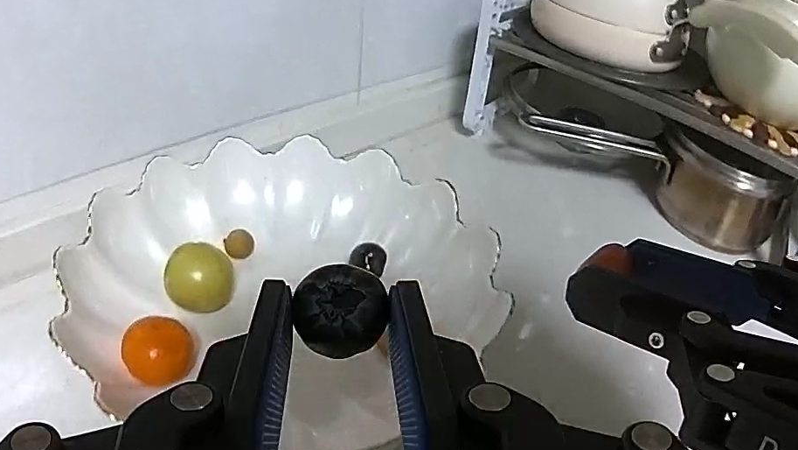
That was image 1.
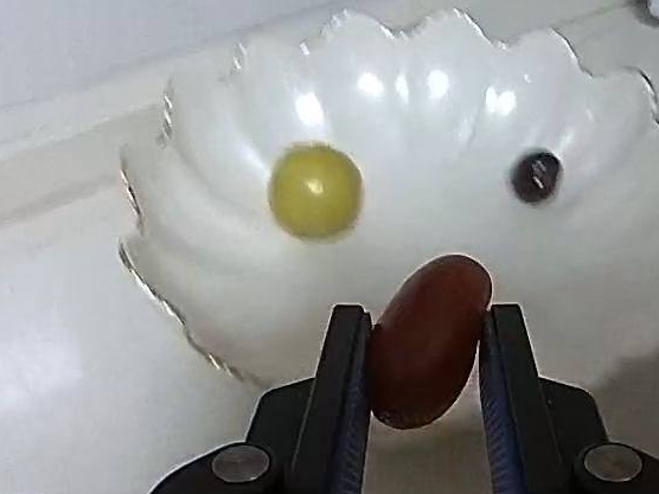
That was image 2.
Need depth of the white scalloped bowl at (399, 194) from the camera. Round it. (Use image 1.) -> 41 cm
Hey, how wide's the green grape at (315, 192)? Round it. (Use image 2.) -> 5 cm
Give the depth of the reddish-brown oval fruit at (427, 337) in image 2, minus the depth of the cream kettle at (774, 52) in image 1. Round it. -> -23 cm
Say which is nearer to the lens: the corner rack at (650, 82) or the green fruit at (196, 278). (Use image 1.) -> The green fruit
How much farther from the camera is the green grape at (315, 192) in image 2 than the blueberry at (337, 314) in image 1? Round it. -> 24 cm
